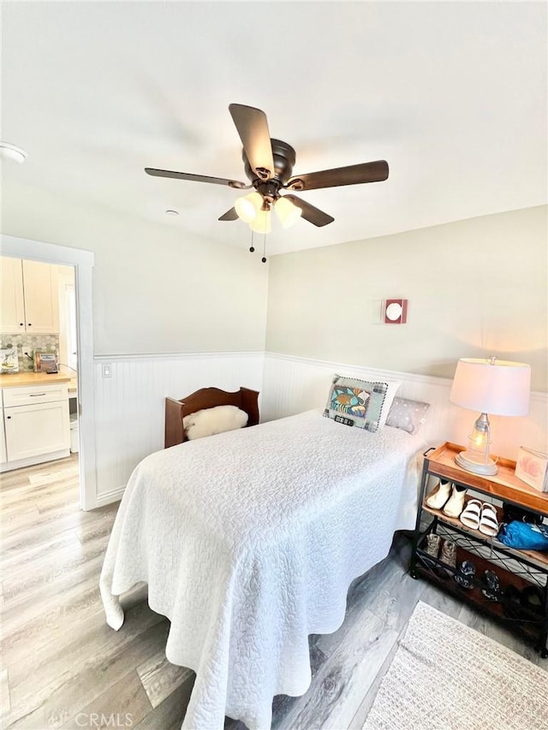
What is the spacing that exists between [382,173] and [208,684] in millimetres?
1971

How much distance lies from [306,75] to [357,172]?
0.37 meters

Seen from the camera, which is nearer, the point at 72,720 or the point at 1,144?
the point at 72,720

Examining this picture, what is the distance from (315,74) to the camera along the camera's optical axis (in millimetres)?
1021

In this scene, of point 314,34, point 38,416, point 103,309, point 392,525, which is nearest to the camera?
point 314,34

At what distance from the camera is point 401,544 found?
2.26m

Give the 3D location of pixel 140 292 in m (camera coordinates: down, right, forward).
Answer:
(-0.65, -1.19, 2.58)

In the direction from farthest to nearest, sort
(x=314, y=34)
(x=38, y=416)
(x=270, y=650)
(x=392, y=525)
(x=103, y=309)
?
(x=38, y=416), (x=103, y=309), (x=392, y=525), (x=270, y=650), (x=314, y=34)

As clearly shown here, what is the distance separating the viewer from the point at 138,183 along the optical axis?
188cm

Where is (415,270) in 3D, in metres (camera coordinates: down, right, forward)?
(-0.81, 1.20, 2.45)

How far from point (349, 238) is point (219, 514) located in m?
2.61

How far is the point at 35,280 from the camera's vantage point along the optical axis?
3.20 meters

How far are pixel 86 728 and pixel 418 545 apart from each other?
195cm

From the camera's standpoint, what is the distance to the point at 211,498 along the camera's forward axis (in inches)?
49.3

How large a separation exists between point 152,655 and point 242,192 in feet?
8.72

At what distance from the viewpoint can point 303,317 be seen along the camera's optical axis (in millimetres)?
3338

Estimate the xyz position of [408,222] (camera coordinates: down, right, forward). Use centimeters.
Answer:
(-114, 108, 230)

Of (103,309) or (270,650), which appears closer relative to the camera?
(270,650)

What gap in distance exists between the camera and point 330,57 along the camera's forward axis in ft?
3.15

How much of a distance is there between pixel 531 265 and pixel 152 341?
3.01 m

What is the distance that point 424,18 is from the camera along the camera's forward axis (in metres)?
0.83

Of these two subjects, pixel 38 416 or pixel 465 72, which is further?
pixel 38 416

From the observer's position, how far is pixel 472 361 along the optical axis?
1.94 meters
